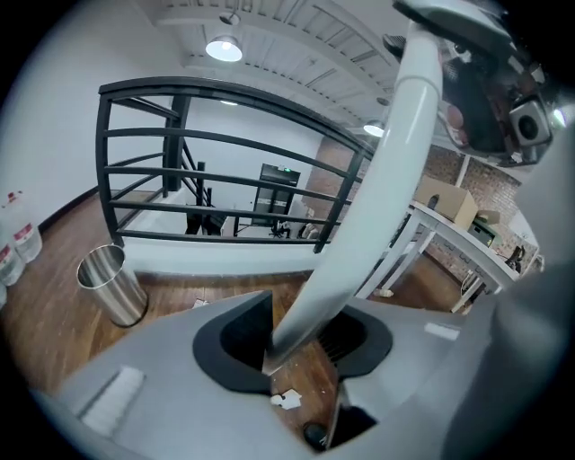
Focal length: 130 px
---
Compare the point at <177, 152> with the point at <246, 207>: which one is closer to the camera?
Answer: In this photo, of the point at <177, 152> and the point at <246, 207>, the one closer to the camera is the point at <177, 152>.
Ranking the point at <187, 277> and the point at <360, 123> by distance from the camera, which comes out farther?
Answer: Comparing the point at <187, 277> with the point at <360, 123>, the object at greater depth is the point at <360, 123>.
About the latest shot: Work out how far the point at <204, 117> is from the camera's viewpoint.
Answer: Seen from the camera, the point at <204, 117> lies at a depth of 3.24m.
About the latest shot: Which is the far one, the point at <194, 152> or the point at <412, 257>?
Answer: From the camera's viewpoint, the farther of the point at <194, 152> and the point at <412, 257> is the point at <194, 152>.
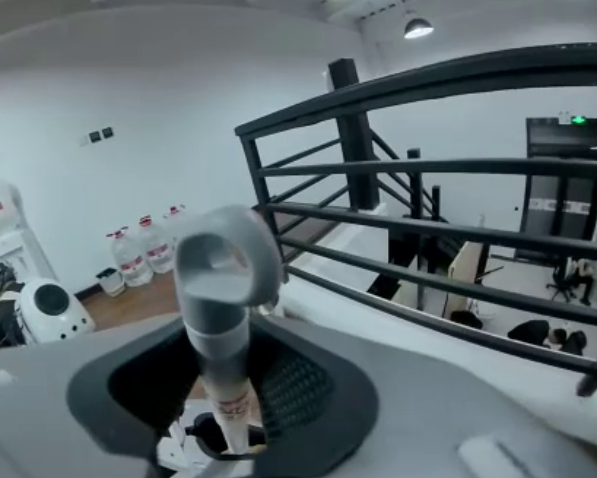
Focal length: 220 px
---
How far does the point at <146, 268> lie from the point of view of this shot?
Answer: Relative to the camera, the point at <146, 268> sits at a depth of 1.63m.
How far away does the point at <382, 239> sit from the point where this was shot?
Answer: In this image, the depth of the point at <382, 239> is roughly 1.93m.
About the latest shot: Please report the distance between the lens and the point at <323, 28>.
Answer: The point at <323, 28> sits 2.76m from the camera.
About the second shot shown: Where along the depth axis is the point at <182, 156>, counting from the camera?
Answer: From where the picture was taken, the point at <182, 156> is about 1.78m away.
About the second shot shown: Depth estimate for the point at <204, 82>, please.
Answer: The point at <204, 82> sits 1.73m from the camera.
